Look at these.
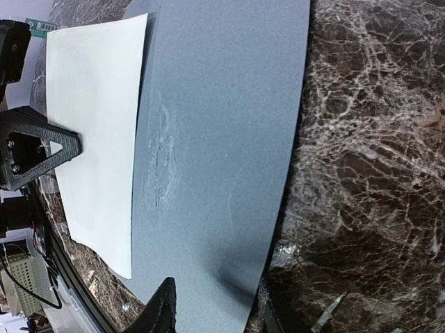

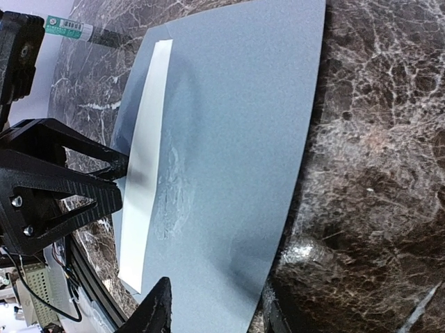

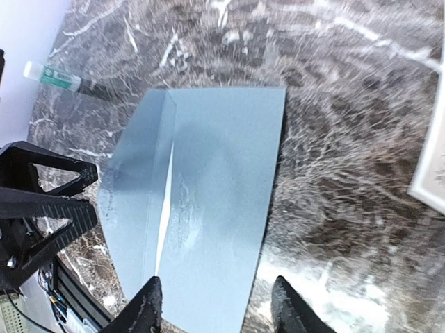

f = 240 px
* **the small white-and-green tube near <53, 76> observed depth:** 267 millimetres.
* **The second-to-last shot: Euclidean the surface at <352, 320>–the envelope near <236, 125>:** 101 millimetres.
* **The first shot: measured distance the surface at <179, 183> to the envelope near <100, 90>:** 93 millimetres.
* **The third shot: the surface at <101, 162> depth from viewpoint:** 257 millimetres.
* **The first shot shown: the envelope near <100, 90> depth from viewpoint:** 149 millimetres.
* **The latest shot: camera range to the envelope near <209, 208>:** 179 millimetres.
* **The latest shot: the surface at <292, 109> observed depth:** 157 millimetres.
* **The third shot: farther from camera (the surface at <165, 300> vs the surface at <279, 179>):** The surface at <165, 300>.
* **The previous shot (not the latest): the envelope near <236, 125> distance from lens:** 108 millimetres.
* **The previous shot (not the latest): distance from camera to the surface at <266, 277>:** 98 millimetres.
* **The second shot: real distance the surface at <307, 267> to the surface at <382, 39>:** 95 millimetres.
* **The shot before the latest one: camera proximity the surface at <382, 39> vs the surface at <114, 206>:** The surface at <382, 39>.
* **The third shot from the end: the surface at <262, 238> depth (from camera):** 93 millimetres.
